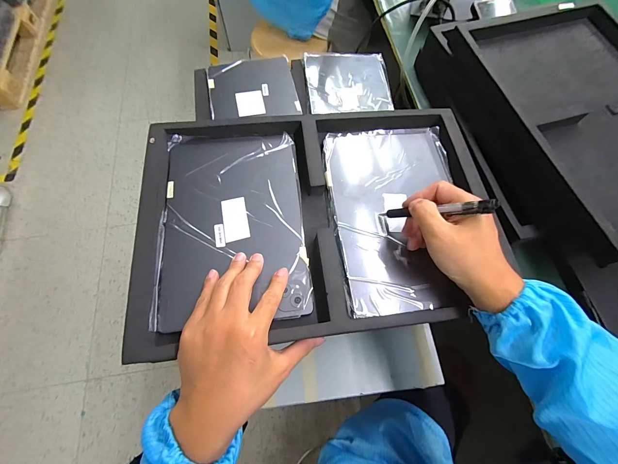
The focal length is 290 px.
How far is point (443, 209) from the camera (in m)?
0.308
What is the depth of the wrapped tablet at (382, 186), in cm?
37.8
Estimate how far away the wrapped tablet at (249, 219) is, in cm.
35.9
